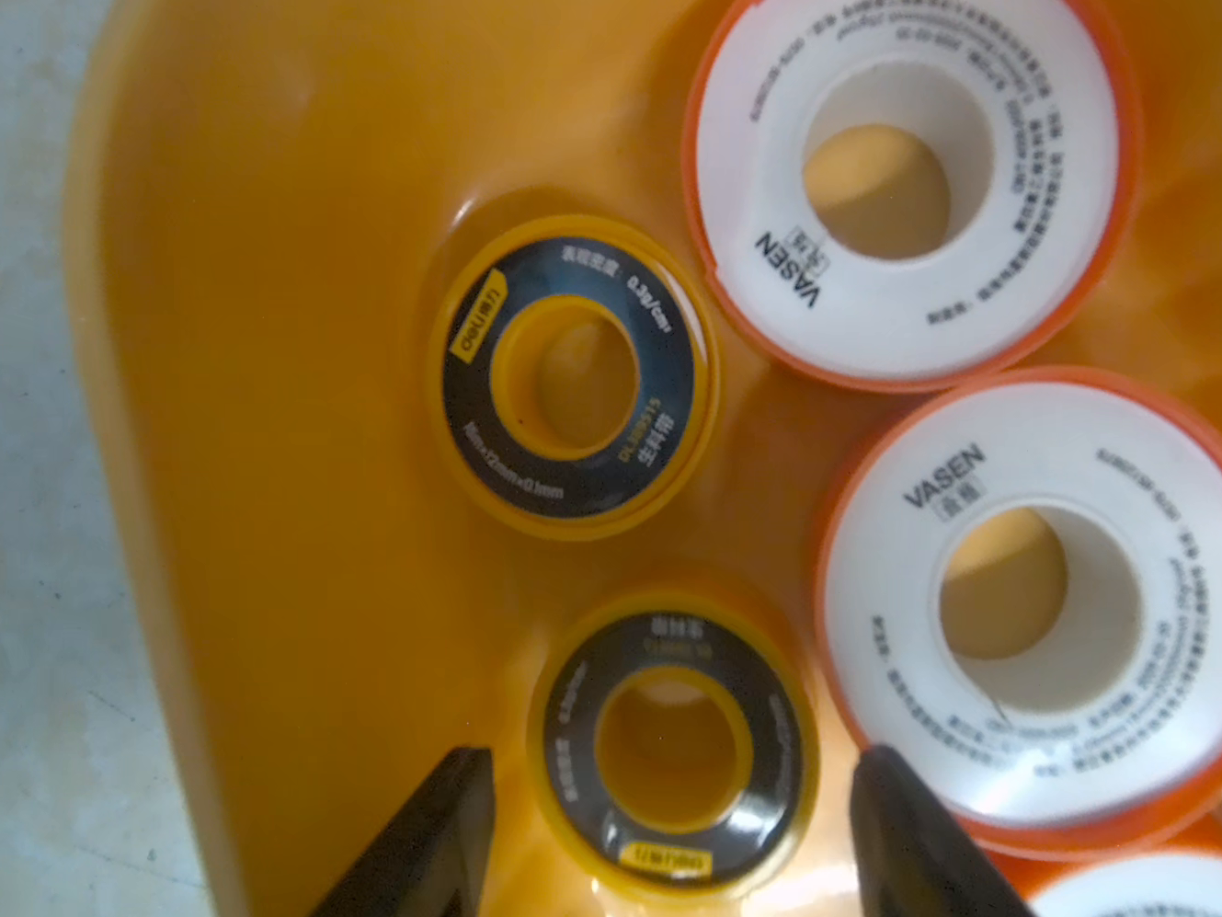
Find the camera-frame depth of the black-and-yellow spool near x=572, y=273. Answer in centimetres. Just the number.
11.0

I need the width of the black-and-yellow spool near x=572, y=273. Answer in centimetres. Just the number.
5.3

